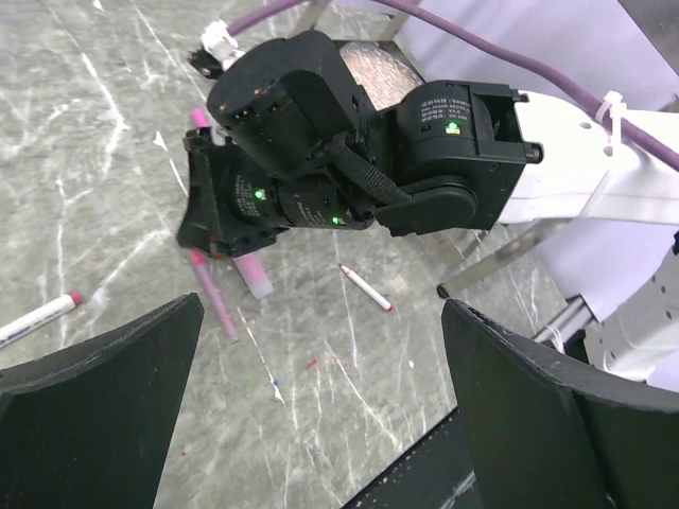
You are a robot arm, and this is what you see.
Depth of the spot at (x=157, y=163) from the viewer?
The range from the camera to the spot at (x=157, y=163) is 43.6 cm.
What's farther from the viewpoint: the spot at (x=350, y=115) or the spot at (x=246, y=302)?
In this photo, of the spot at (x=350, y=115) and the spot at (x=246, y=302), the more distant one is the spot at (x=246, y=302).
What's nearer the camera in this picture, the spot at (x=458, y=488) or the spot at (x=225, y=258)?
Comparing the spot at (x=458, y=488) with the spot at (x=225, y=258), the nearer to the camera is the spot at (x=225, y=258).
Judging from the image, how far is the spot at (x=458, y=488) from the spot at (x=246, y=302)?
Measured point to point, the spot at (x=458, y=488) and the spot at (x=246, y=302) are 31.2 cm apart.
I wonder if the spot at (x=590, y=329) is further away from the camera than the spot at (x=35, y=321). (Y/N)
Y
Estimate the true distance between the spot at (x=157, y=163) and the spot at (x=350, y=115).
Measured in 3D, the distance from the spot at (x=157, y=163) to the spot at (x=350, y=115) is 29.7 cm.
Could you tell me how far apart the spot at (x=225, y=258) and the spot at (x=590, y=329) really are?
The direct distance between the spot at (x=225, y=258) and the spot at (x=590, y=329) works out to 43.0 cm.
